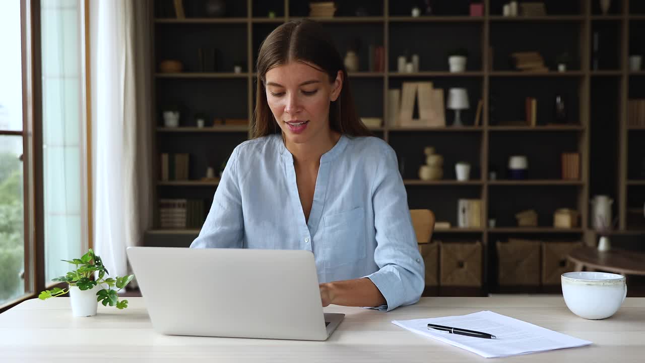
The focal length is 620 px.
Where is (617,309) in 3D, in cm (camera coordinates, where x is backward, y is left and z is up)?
(-121, -58, -25)

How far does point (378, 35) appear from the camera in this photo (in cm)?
493

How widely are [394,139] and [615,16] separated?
6.03ft

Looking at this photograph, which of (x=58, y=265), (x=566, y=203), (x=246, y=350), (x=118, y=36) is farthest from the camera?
(x=566, y=203)

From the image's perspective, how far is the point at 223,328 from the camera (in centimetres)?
107

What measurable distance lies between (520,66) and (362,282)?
3.85 m

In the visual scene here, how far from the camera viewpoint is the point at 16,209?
311 centimetres

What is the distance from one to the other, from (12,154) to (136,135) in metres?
1.31

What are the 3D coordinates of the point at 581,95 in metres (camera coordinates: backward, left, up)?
(-4.72, -1.98, 0.66)

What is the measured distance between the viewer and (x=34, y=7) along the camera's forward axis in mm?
3211

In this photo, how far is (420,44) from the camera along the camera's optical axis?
4.93 m

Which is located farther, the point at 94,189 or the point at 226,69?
the point at 226,69

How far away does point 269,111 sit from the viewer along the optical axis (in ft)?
5.83

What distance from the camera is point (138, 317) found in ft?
4.12

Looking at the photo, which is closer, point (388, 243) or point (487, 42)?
point (388, 243)

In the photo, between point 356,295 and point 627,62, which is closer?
point 356,295

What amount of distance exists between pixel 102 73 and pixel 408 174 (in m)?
2.41

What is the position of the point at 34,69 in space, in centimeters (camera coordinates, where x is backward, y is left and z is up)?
(-319, 149, 58)

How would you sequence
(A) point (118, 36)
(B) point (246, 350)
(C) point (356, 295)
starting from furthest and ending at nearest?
1. (A) point (118, 36)
2. (C) point (356, 295)
3. (B) point (246, 350)

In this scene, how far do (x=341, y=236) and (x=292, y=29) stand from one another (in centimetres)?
56

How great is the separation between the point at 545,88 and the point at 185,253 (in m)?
4.44

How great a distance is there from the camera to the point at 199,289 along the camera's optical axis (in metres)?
1.04

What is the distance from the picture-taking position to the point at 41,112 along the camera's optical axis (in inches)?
129
